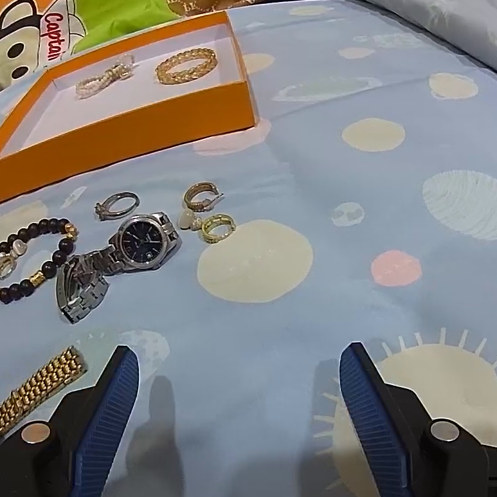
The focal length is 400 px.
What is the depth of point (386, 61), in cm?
26.6
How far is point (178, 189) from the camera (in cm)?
21.2
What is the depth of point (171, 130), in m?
0.233
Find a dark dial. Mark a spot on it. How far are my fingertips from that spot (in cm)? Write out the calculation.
Where the fingertips would meet: at (242, 365), depth ≈ 12.9 cm
Dark dial: at (141, 242), depth ≈ 17.6 cm
Ahead = object depth − fingertip depth = 17.6 − 12.9 = 4.7 cm
Right of the fingertips ≈ -4.5 cm
Down from the fingertips ≈ -4.2 cm
Distance = √(ahead² + right² + down²) = √(4.7² + (-4.5)² + (-4.2)²) = 7.7 cm
